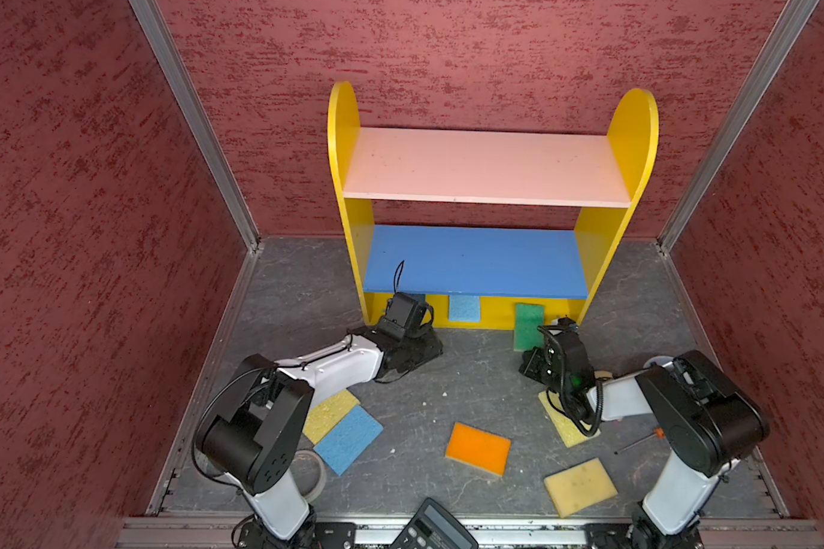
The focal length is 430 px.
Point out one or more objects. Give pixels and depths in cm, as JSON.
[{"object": "clear tape roll", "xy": [323, 475], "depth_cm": 81.7}, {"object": "yellow sponge", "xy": [573, 490], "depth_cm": 80.5}, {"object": "orange sponge", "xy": [475, 447], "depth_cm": 85.7}]
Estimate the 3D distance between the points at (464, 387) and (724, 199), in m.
0.770
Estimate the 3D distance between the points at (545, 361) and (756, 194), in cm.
58.5
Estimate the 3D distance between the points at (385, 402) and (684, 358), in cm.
58.4
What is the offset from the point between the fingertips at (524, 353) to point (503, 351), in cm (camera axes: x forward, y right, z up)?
1.0, -4.7, 0.4
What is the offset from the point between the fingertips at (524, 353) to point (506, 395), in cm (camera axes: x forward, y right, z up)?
-6.0, -5.0, -8.1
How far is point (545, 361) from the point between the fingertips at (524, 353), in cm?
11.7
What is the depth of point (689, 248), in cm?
118.0
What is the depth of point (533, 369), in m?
0.893
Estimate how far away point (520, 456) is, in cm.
85.6
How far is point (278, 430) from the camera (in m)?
0.463
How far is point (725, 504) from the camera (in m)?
0.805
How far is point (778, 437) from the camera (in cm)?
85.8
